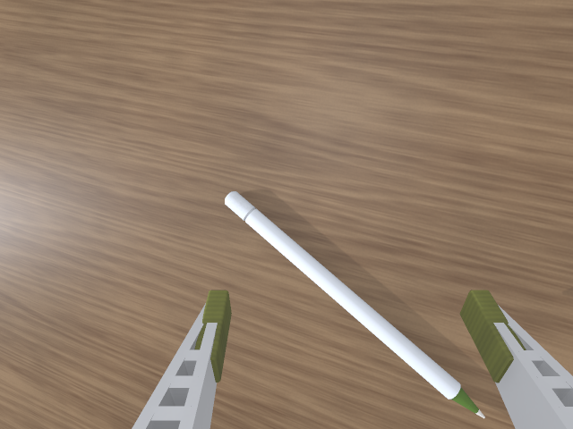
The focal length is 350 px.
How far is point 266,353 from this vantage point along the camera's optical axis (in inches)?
6.52

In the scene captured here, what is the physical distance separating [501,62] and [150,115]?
0.154 metres

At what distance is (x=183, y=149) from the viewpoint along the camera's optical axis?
170 millimetres

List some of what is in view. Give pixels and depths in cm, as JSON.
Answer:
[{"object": "pen", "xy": [352, 302], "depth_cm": 14.4}]

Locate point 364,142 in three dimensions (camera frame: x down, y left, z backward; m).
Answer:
(-0.030, -0.033, -0.145)

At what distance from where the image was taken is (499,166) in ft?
0.432

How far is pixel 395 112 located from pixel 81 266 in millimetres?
181

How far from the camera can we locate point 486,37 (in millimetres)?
129

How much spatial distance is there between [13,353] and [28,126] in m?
0.139

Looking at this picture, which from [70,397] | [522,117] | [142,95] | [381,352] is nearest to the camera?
[522,117]

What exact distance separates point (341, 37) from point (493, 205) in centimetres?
9.1

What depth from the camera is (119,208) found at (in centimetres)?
18.3

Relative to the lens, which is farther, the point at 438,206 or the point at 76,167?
the point at 76,167

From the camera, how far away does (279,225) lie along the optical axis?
0.159 meters

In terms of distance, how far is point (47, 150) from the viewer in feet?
0.637

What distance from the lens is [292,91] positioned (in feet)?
0.499

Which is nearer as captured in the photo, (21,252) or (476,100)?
(476,100)

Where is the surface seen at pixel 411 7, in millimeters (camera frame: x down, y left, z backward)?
(-81, -49, -136)
